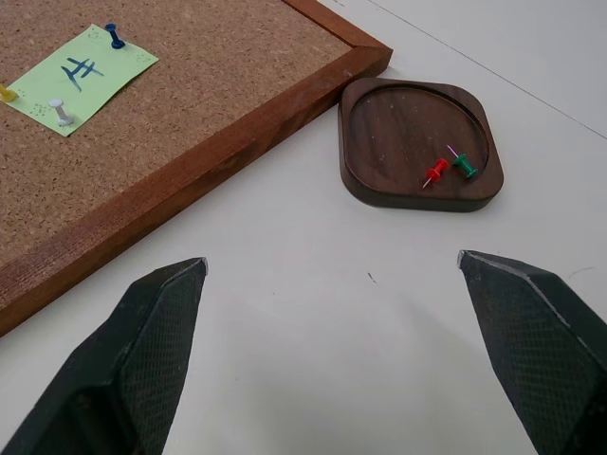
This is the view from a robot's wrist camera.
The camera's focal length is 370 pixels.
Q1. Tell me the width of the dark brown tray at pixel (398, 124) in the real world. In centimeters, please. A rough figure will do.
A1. Best guess: 9 cm.

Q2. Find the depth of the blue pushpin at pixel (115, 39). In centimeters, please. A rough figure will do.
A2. It's roughly 22 cm from the lens.

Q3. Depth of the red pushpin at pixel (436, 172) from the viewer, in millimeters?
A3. Estimated at 191 mm.

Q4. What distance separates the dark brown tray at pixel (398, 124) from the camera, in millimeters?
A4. The camera is 215 mm from the dark brown tray at pixel (398, 124).

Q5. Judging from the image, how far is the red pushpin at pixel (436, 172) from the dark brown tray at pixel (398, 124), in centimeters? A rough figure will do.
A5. Close to 4 cm.

